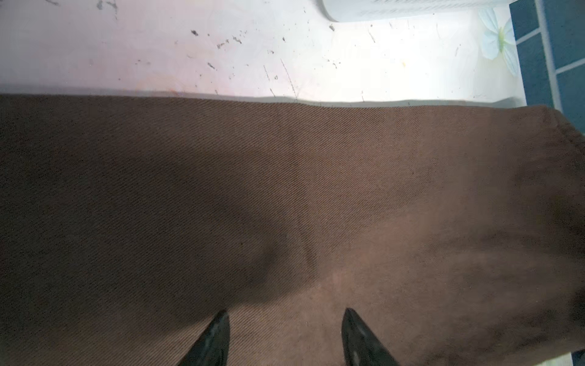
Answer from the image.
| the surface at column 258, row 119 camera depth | 12.9 centimeters |
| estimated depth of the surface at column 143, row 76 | 11.5 centimeters |
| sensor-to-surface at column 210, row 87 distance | 12.8 centimeters |
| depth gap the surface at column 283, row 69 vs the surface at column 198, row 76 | 2.1 centimeters |
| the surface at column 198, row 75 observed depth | 12.5 centimeters |
